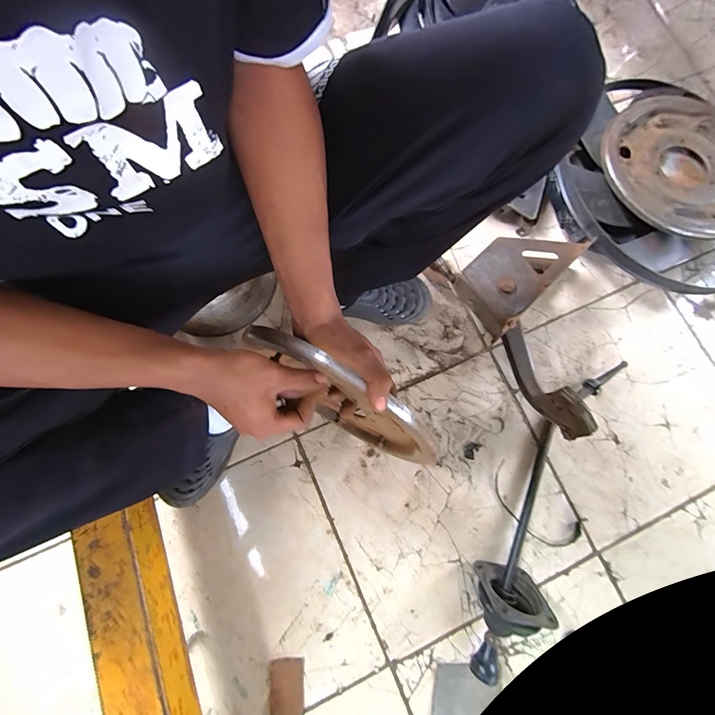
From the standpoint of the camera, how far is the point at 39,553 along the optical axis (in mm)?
574

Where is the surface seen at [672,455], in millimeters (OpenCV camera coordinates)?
(562, 174, 602)

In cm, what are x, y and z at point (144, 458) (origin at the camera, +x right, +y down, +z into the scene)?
(-27.0, 12.8, 42.9)

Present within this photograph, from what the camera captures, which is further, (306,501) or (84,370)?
(306,501)

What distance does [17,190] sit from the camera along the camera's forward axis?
208mm

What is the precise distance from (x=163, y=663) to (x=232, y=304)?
0.491 m

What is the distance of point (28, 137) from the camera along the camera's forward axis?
19.3 cm

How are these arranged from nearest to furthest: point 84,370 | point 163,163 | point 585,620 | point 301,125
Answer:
point 163,163 < point 84,370 < point 301,125 < point 585,620

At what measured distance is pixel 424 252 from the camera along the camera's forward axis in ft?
1.440

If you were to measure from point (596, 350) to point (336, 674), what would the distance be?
0.726m

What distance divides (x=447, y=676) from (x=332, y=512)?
0.991 ft

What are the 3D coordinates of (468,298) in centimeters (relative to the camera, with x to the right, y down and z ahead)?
(21.2, -11.1, 64.2)

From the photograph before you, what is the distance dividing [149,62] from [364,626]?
2.375 ft

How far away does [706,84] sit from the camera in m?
0.762

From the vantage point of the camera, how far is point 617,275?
0.683 metres

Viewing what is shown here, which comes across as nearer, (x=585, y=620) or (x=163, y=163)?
(x=163, y=163)

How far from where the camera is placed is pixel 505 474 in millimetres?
604

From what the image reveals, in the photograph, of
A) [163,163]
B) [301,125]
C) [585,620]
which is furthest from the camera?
[585,620]

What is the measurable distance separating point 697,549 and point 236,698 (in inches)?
30.87

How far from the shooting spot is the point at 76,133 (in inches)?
8.04

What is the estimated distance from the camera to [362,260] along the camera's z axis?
47.0cm

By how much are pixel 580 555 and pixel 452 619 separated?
24.1 centimetres
